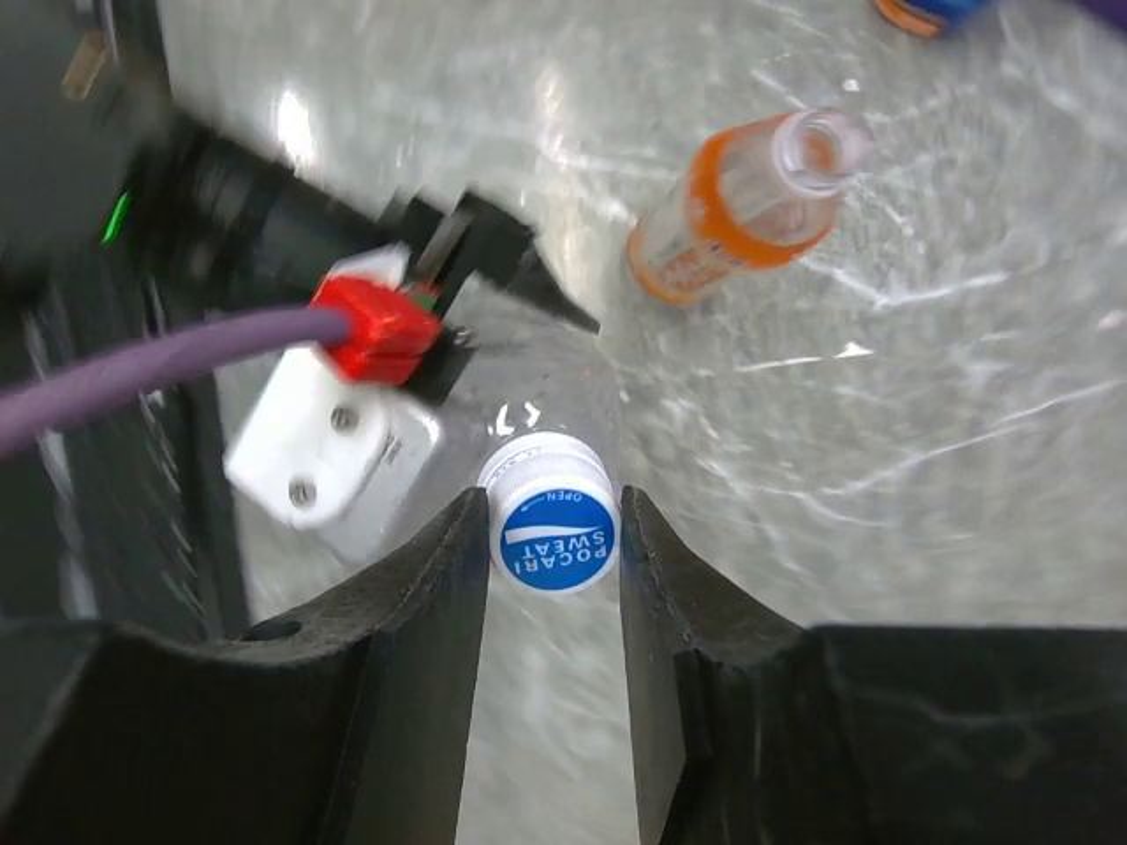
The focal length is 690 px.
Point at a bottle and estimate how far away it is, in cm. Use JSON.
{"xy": [758, 198], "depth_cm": 26.4}
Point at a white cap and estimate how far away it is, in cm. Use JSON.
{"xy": [553, 502], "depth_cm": 13.5}
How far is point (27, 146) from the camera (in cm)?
13.6
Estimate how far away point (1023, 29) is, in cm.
47.1
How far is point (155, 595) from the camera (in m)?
0.434
